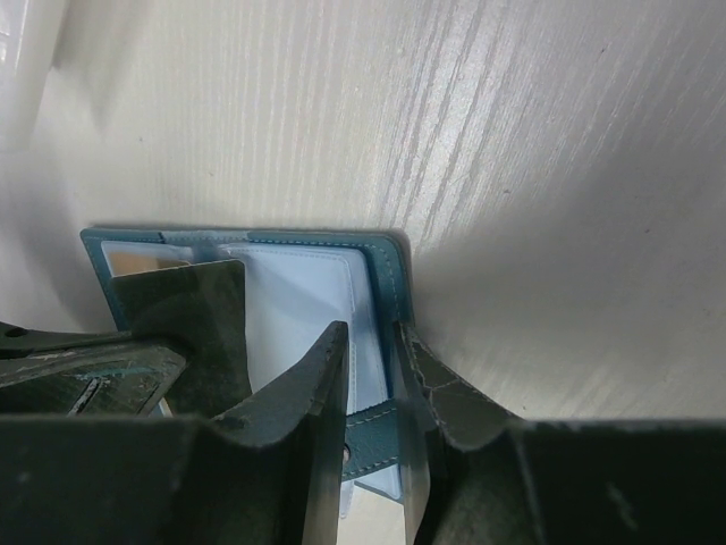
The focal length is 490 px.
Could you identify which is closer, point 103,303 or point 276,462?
point 276,462

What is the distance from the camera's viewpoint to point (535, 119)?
0.111 m

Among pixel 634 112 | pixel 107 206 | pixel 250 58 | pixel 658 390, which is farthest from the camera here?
pixel 107 206

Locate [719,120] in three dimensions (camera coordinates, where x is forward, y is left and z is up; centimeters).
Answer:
(9.4, -7.0, 3.0)

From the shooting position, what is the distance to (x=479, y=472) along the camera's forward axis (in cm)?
4.5

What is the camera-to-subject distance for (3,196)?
0.252 m

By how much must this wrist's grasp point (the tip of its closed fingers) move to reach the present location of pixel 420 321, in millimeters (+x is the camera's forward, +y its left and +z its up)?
(2, -16, 2)

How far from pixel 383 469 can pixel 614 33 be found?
15.1cm

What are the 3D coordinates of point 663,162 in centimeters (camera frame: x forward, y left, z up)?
(10.2, -6.4, 2.3)

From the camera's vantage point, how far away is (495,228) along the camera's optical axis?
126 mm

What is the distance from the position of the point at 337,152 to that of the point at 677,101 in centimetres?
8.4

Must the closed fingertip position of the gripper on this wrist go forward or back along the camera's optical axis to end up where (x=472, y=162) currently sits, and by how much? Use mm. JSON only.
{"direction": "back", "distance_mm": 27}

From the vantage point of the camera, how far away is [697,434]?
33 mm

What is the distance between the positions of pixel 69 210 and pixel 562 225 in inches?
8.36

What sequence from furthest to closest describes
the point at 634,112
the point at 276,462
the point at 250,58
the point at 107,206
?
the point at 107,206 > the point at 250,58 > the point at 634,112 > the point at 276,462

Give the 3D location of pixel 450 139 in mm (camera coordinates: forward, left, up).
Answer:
(123, -22, 33)

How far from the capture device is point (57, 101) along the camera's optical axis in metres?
0.197

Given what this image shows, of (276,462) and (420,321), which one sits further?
(420,321)

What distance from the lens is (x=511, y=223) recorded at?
12.4 centimetres

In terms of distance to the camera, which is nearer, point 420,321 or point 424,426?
point 424,426

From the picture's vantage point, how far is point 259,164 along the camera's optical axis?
0.518ft

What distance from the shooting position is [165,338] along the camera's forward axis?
0.637 ft

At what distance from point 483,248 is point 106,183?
15.9cm

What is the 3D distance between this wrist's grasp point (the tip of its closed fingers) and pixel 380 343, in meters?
0.008

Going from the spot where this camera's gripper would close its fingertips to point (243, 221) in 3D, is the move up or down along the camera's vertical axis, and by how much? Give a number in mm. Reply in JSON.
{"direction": "up", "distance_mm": 35}

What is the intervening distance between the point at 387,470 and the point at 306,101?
5.07 inches

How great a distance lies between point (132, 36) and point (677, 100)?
16.0 cm
